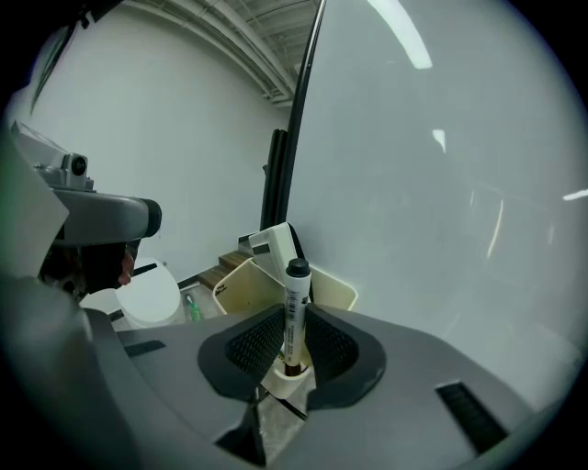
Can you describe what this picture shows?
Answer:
A fisheye view from a gripper shows a white marker with a dark cap upright between its dark fingers, with a cream container behind it beside a large glossy whiteboard-like panel.
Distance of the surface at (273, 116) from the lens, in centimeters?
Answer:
Looks like 188.3 centimetres.
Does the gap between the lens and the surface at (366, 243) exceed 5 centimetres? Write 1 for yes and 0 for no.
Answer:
1
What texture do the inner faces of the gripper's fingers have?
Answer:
A fine grid or mesh texture
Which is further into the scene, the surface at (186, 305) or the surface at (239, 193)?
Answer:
Farther: the surface at (239, 193)
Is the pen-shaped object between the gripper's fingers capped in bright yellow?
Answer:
No, its cap is black.
